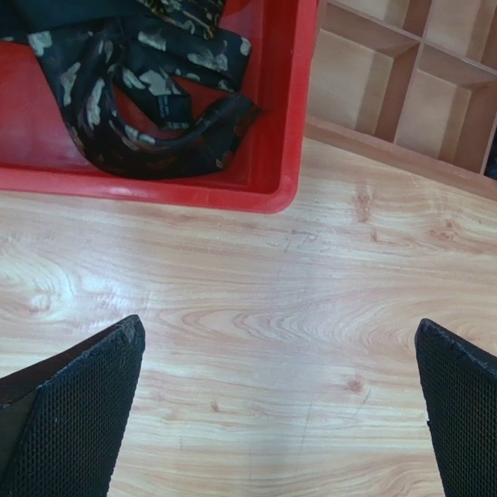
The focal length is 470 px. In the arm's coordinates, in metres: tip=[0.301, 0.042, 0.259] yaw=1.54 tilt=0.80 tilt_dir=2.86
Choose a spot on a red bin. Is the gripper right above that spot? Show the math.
Red bin: pixel (29, 179)
Where the gripper would land: (204, 254)
Error right in the picture ~ -0.112 m
Error up in the picture ~ 0.054 m
Picture right, in the arm's axes = (cos(yaw), sin(yaw)) = (cos(1.54), sin(1.54)) = (0.031, 1.000)
Picture up, in the arm's axes = (-sin(yaw), cos(yaw)) = (-1.000, 0.031)
Move = error right * picture right + error up * picture up = -0.112 * (0.031, 1.000) + 0.054 * (-1.000, 0.031) = (-0.057, -0.110) m
New position = tip + move = (0.301, 0.042) + (-0.057, -0.110) = (0.244, -0.068) m
Distance to move = sqrt((-0.057)**2 + (-0.110)**2) = 0.124 m
Lined up (within 0.02 m)? 0.124 >= 0.02, so no
